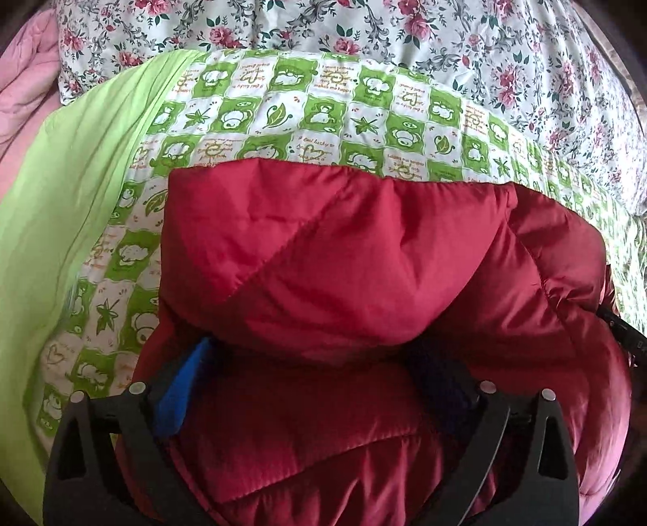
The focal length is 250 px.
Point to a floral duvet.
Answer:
[404, 36]

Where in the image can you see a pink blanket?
(24, 93)

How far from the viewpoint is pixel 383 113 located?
7.62 inches

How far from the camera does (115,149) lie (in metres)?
0.168

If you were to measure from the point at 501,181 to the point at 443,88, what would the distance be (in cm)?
11.9

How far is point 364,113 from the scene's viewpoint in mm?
194

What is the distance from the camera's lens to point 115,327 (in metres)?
0.120

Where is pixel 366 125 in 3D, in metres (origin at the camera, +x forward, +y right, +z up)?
(0.195, 0.050, 0.125)

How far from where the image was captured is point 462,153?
194mm

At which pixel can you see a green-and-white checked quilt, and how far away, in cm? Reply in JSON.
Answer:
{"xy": [282, 117], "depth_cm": 19.1}

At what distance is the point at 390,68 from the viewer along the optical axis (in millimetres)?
188

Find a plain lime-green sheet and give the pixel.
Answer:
(60, 211)

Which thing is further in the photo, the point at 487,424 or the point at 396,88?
the point at 396,88

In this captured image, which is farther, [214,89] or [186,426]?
[214,89]

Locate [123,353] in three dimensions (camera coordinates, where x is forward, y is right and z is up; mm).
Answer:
(115, -117, -55)

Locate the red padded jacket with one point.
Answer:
(332, 259)

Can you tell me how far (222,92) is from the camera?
0.186 meters

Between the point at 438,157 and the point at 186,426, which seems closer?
the point at 186,426

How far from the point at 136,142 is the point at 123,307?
15.6cm

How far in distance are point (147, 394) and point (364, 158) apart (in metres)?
0.207

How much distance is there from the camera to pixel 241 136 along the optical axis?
18.5 cm

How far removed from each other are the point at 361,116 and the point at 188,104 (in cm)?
16.7
